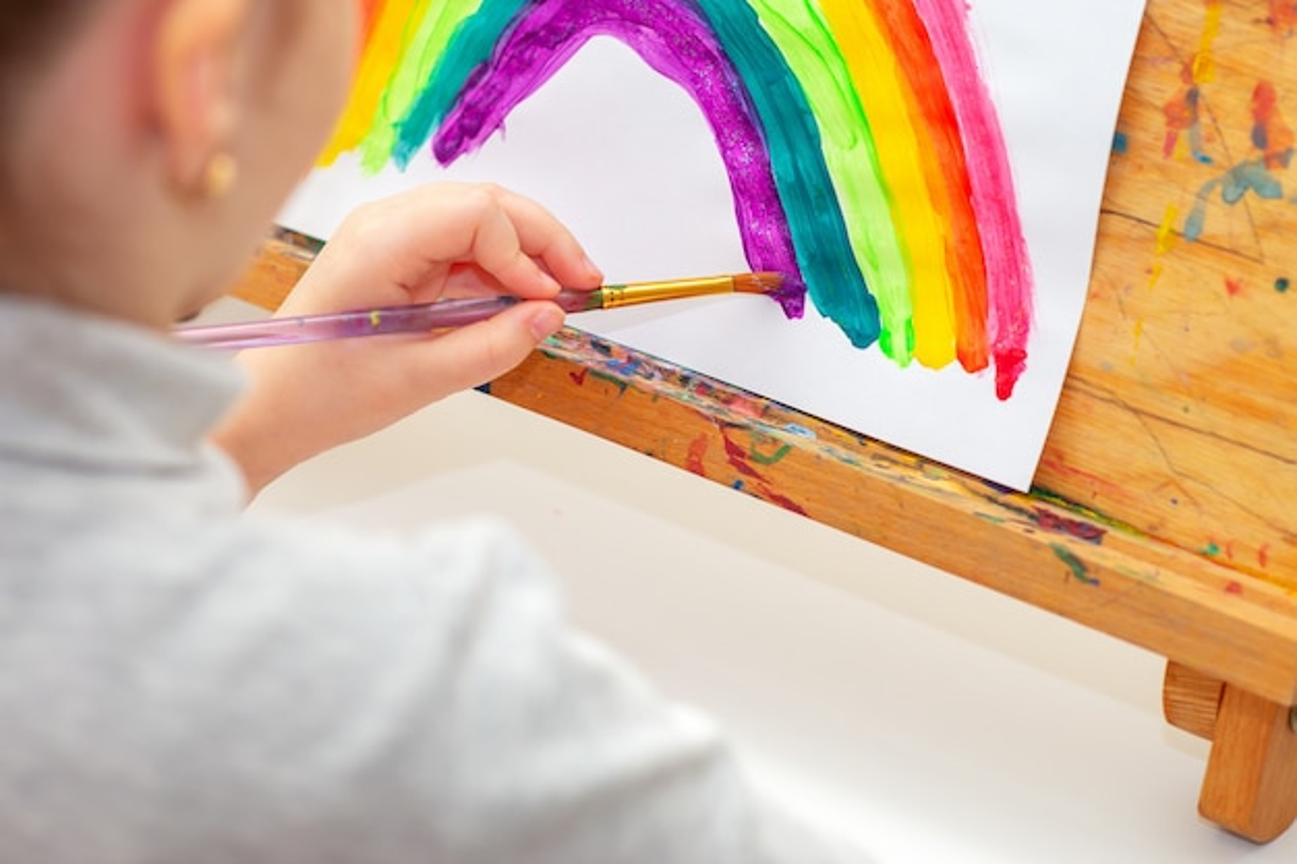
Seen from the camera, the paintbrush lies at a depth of 72.9 cm.
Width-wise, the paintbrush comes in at 0.6 cm.
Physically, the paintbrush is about 17.0 cm in length.
